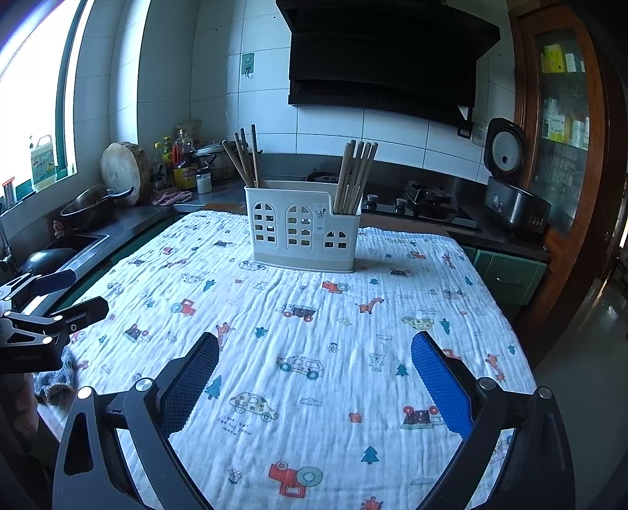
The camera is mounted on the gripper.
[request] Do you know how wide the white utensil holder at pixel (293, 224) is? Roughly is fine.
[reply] about 186 millimeters
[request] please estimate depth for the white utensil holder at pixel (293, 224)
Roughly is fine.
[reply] about 391 millimeters
